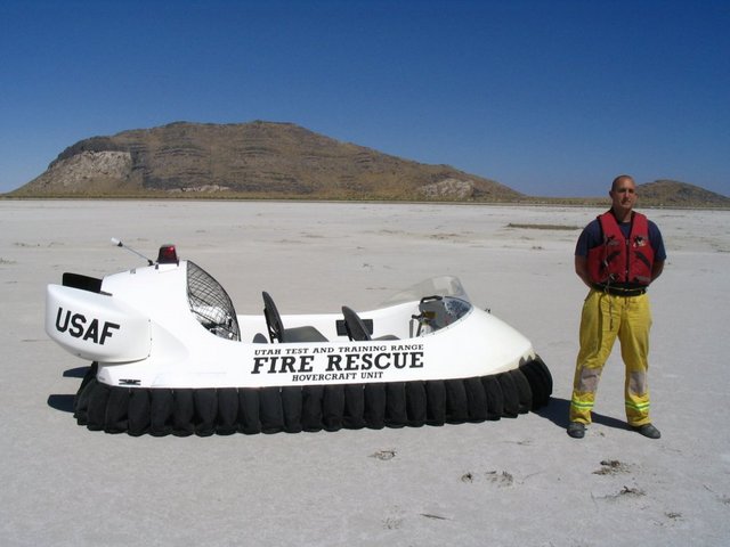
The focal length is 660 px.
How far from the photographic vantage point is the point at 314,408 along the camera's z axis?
445cm

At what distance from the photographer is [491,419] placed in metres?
4.79

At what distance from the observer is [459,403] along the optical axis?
462 cm

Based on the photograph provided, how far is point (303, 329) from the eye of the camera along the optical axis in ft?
18.7

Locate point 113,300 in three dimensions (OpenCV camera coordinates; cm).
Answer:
(-173, 18, 454)

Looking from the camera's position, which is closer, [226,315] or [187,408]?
[187,408]

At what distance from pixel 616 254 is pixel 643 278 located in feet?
0.78

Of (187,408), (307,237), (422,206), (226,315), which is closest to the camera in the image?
(187,408)

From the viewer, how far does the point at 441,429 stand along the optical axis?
4.64 m

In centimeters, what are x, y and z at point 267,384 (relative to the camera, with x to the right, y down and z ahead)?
(-66, 75, 443)

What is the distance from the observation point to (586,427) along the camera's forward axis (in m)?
4.75

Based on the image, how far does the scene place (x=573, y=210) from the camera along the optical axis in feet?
160

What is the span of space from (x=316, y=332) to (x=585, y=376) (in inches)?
88.3

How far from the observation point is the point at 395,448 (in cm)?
432

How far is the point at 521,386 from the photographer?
4.81 metres

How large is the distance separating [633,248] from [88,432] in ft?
12.6

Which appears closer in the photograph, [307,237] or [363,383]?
[363,383]

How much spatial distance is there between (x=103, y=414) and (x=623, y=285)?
3.56 metres

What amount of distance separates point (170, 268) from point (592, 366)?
10.2ft

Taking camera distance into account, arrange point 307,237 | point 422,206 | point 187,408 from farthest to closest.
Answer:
1. point 422,206
2. point 307,237
3. point 187,408

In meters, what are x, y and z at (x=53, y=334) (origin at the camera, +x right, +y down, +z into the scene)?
(-2.10, 0.41, 4.43)

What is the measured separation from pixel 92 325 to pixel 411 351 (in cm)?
216
